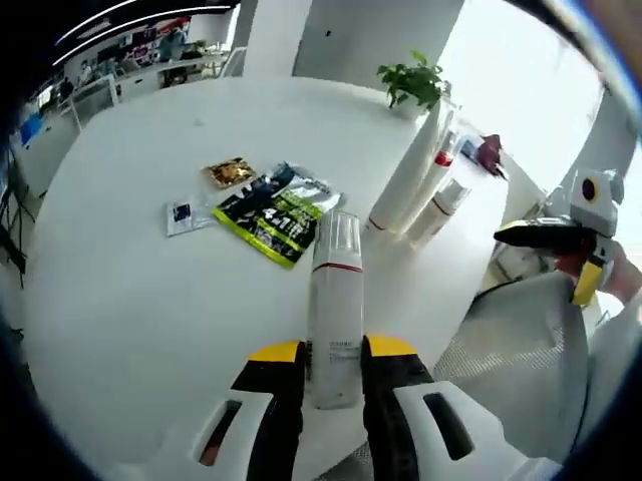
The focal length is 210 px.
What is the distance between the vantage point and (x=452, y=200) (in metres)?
0.20

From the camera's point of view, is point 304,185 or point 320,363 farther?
point 304,185

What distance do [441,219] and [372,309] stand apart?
128mm

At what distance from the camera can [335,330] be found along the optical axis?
10.3 cm

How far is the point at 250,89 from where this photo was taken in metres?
0.59

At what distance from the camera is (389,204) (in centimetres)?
21.4

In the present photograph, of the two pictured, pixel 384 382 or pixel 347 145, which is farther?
pixel 347 145

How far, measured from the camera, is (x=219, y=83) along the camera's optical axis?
0.62 m

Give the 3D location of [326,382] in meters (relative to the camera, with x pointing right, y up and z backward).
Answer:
(0.000, -0.071, -0.090)

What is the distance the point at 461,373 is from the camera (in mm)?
185

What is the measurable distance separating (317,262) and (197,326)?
127 mm

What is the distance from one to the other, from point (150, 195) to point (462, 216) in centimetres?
57.3

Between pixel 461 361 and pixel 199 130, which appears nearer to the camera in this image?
pixel 461 361

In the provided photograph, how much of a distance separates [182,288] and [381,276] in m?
0.21

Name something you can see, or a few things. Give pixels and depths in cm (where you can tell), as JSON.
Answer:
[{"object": "round white table", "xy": [121, 291]}, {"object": "gold sachet", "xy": [228, 173], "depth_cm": 27.6}, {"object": "red-collared pump bottle", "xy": [434, 175], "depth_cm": 20.5}, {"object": "potted plant", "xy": [414, 83], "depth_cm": 67.7}, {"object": "tall white tube", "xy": [406, 178], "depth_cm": 18.5}, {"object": "smaller white bottle", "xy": [440, 209], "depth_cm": 21.3}]

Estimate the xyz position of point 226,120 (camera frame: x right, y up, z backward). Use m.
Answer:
(-0.225, 0.272, -0.389)

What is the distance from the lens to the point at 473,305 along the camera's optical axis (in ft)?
0.86

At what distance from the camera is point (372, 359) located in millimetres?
76
